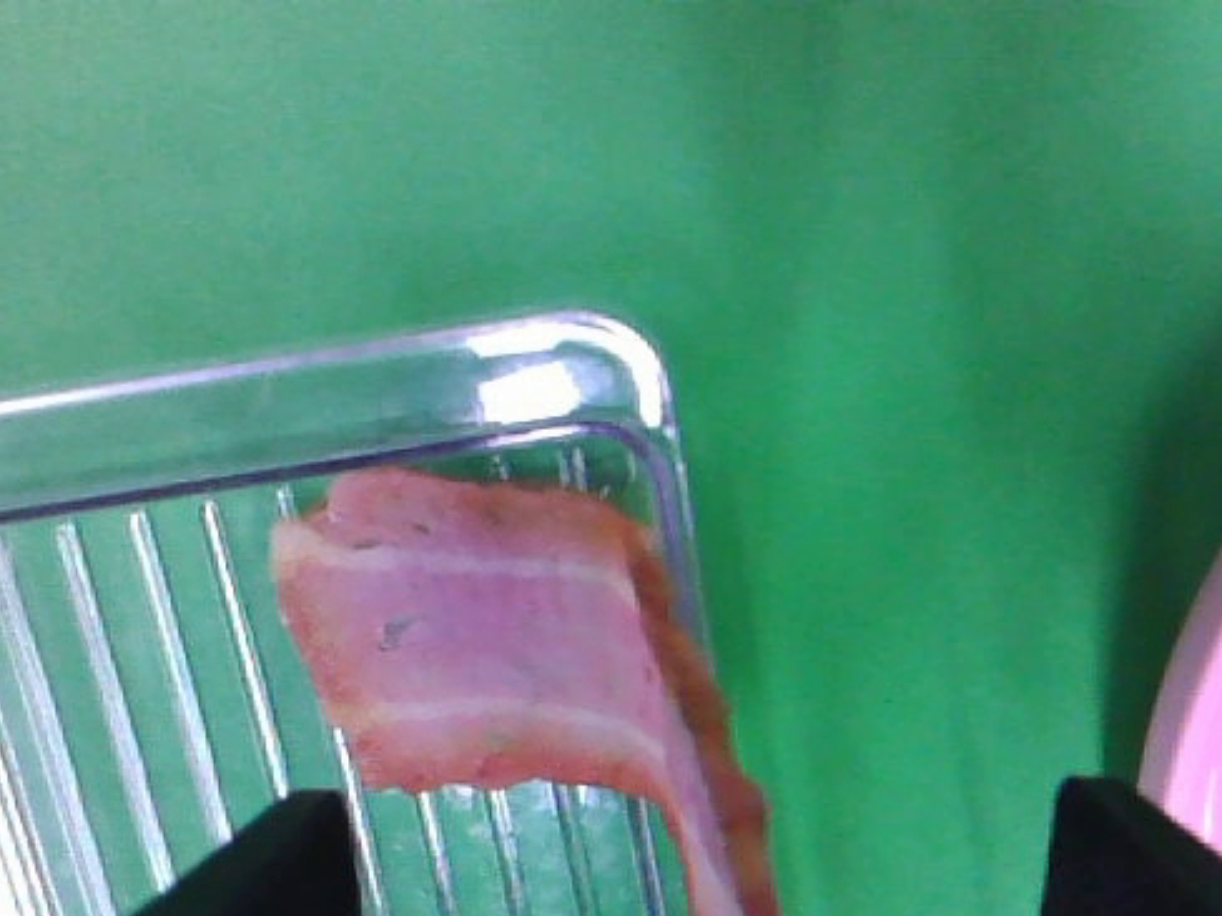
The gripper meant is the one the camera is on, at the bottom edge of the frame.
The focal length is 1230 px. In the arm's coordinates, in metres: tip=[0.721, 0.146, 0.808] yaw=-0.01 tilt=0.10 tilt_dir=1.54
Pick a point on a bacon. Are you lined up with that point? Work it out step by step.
Bacon: at (503, 668)
Spot straight below the gripper: (689, 674)
Error right in the picture: about -0.028 m
Error up in the picture: about -0.005 m
Picture right, in the arm's axes = (cos(yaw), sin(yaw)) = (cos(-0.01), sin(-0.01)) = (1.000, -0.010)
Picture up, in the arm's axes = (-sin(yaw), cos(yaw)) = (0.010, 1.000)
Move = error right * picture right + error up * picture up = -0.028 * (1.000, -0.010) + (-0.005) * (0.010, 1.000) = (-0.028, -0.005) m
Target = tip + move = (0.721, 0.146) + (-0.028, -0.005) = (0.693, 0.141) m
Distance to move = sqrt((-0.028)^2 + (-0.005)^2) = 0.028 m
Lined up (within 0.02 m)? 0.028 >= 0.02, so no
